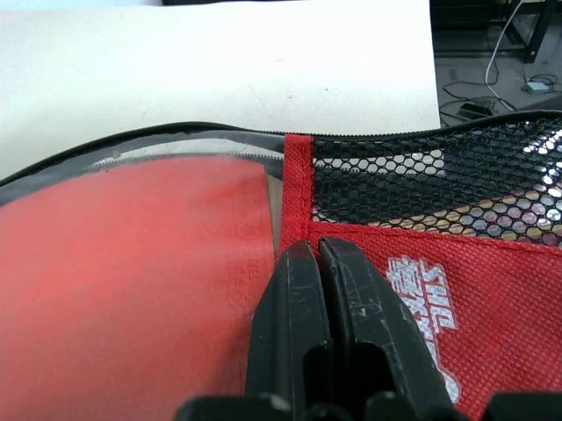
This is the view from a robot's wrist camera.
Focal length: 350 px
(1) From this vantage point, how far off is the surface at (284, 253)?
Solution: about 0.088 metres
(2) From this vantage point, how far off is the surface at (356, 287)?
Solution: about 0.072 metres
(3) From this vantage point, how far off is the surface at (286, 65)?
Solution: about 0.269 metres
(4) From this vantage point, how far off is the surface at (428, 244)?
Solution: about 0.111 metres
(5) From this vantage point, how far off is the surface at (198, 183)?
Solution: about 0.134 metres
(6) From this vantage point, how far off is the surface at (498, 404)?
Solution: about 0.048 metres
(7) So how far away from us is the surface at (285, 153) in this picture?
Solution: about 0.134 metres
